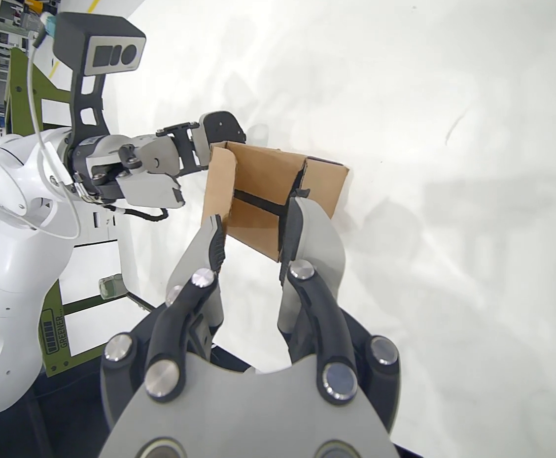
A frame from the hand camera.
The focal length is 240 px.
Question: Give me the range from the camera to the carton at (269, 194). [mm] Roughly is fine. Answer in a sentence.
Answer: The camera sees the carton at (269, 194) at a depth of 169 mm.

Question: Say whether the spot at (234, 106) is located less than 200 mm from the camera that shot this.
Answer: No

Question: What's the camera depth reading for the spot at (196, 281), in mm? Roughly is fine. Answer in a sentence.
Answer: The range from the camera to the spot at (196, 281) is 82 mm.

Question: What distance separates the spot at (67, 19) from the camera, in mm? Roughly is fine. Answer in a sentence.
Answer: The estimated depth of the spot at (67, 19) from the camera is 129 mm.

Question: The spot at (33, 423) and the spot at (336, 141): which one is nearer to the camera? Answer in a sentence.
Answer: Comparing how far the spot at (33, 423) and the spot at (336, 141) are from the camera, the nearer is the spot at (336, 141).

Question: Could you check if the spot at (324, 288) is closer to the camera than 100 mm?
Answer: Yes

